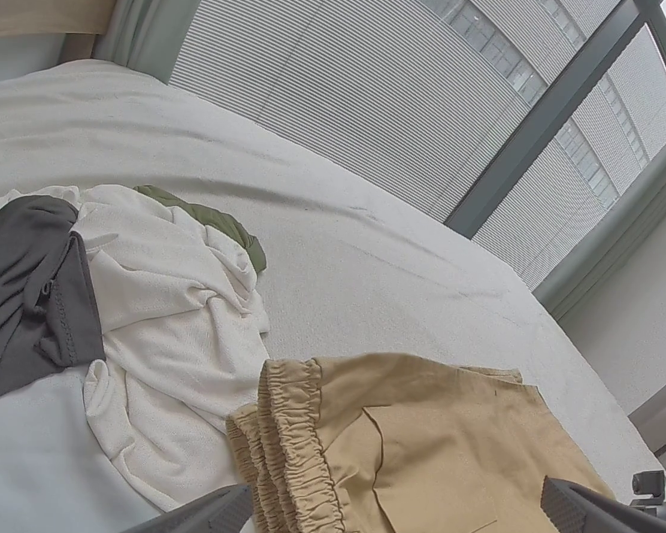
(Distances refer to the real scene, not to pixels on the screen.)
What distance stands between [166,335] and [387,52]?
49.93 inches

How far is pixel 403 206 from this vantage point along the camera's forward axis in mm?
1064

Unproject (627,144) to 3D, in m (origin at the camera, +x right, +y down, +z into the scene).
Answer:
(1.544, -0.772, 1.210)

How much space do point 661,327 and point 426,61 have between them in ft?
6.200

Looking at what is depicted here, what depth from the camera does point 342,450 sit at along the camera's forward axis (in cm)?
15.7

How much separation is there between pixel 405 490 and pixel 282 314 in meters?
0.202

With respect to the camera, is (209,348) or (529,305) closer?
(209,348)

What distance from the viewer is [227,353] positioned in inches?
7.63

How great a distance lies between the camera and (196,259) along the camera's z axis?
0.235m

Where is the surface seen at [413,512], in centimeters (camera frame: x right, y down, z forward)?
(4.5, 15.1, 14.9)

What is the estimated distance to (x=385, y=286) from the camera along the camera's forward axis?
18.73 inches

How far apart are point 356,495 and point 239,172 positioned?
530mm

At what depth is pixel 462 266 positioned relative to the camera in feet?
2.769

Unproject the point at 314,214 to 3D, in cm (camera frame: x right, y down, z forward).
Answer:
(-3.3, -9.3, 56.5)

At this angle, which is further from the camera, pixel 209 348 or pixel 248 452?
pixel 209 348

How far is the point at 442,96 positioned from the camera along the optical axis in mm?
1180

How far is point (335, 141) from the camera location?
1.226m

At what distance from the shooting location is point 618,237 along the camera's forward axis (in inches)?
53.37

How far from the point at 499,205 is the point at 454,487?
4.855 ft

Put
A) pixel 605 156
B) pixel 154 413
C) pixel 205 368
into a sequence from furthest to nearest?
pixel 605 156, pixel 205 368, pixel 154 413

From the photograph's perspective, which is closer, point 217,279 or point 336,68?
point 217,279

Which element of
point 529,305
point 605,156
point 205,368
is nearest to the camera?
point 205,368

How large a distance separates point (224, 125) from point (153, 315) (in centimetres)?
72.5
